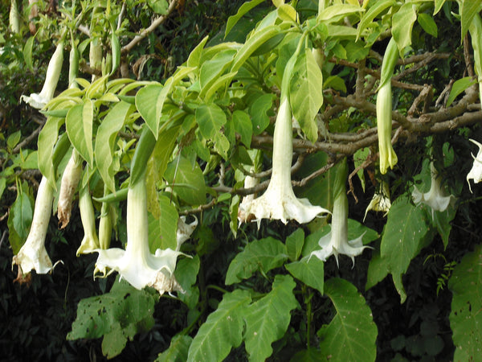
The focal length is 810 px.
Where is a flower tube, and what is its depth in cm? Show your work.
Position in the image: (281, 170)
Edges: (281, 220), (296, 53)
Apparent size = sqrt((296 - 281)^2 + (220 - 53)^2) = 168 px
True size ≈ 27.7 cm
Depth = focal length * true size / apparent size = 810 * 27.7 / 168 = 133.6 cm
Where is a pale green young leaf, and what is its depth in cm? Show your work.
Position in the image: (307, 93)
Edges: (305, 49), (308, 138)
Apparent size = sqrt((308 - 305)^2 + (138 - 49)^2) = 89 px
True size ≈ 14.3 cm
Depth = focal length * true size / apparent size = 810 * 14.3 / 89 = 130.1 cm
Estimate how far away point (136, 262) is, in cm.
139.1
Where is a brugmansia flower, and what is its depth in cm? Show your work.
Position in the image: (137, 235)
Edges: (142, 286), (144, 129)
Apparent size = sqrt((144 - 142)^2 + (286 - 129)^2) = 157 px
True size ≈ 27.0 cm
Depth = focal length * true size / apparent size = 810 * 27.0 / 157 = 139.3 cm
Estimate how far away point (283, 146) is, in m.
1.328
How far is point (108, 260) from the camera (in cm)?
139.6
